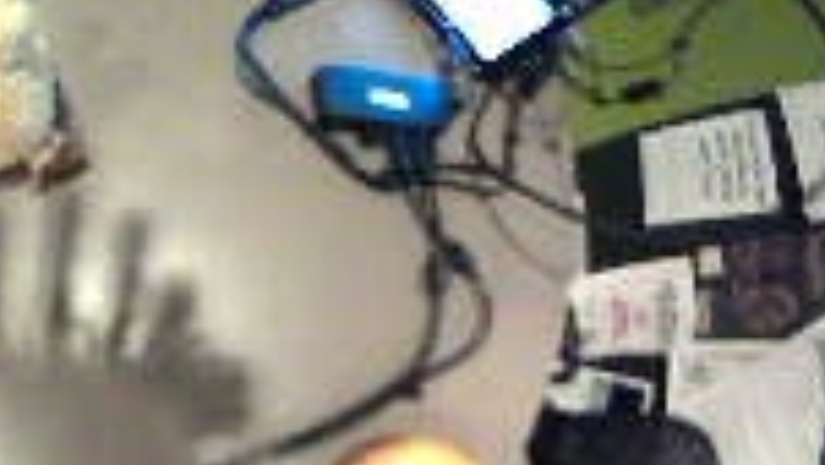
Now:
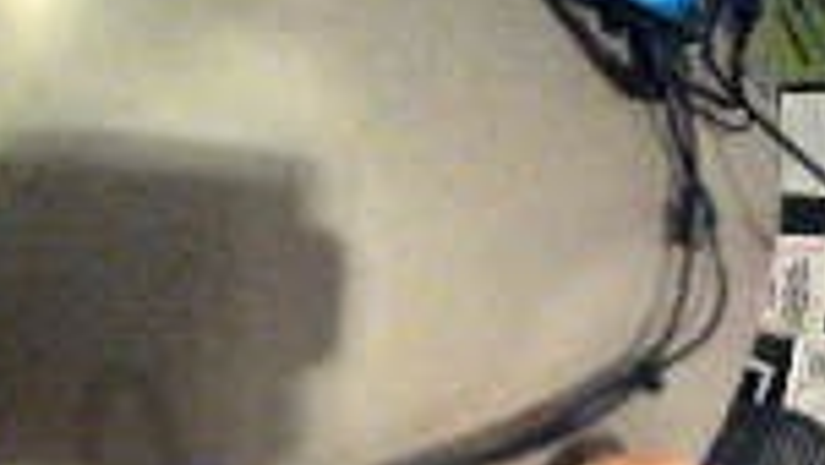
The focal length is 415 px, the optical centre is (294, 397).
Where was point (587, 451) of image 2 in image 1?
[368, 445]
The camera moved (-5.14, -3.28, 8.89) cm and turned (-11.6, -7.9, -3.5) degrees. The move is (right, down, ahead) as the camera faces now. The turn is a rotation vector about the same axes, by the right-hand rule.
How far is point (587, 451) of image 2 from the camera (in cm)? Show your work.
Match in image 1: (368, 445)
Lens distortion: too large to triangulate
Estimated depth ≈ 15.8 cm
